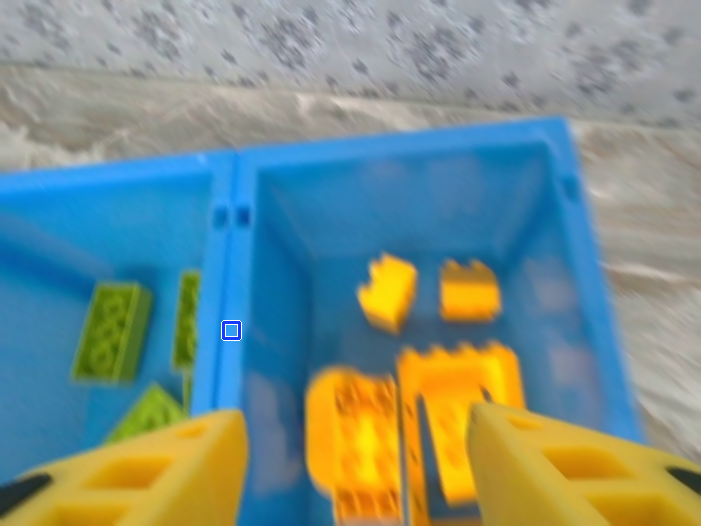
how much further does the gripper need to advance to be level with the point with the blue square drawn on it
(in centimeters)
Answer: 7.7
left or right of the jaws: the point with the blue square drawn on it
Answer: left
